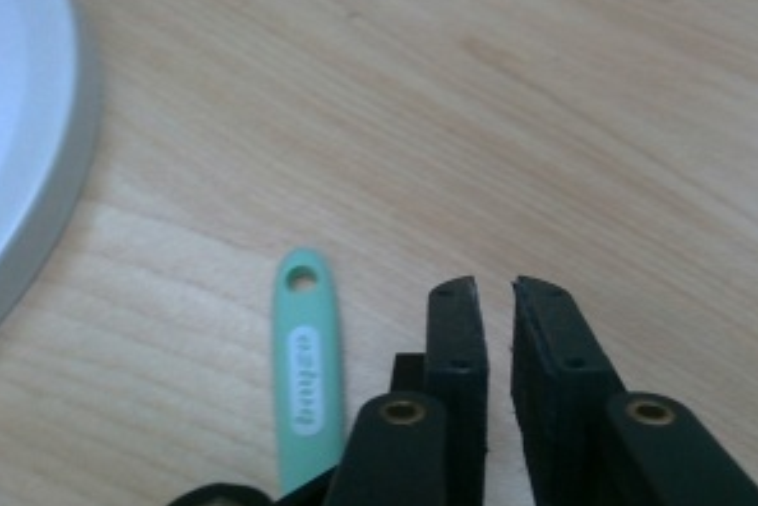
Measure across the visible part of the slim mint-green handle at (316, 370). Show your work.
True size ≈ 1.6 cm
Opposite edges: (274, 372), (343, 369)
Apparent size = √((343 - 274)² + (372 - 369)²) = 69 px
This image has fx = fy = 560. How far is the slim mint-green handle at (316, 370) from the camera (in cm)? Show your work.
Distance from the camera = focal length · true size / apparent size = 560 · 1.6 / 69 = 13.0 cm
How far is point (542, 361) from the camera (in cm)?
7.9
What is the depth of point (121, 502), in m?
0.116
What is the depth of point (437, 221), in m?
0.148
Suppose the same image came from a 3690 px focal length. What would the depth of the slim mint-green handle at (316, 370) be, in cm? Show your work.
Distance from the camera = focal length · true size / apparent size = 3690 · 1.6 / 69 = 85.6 cm
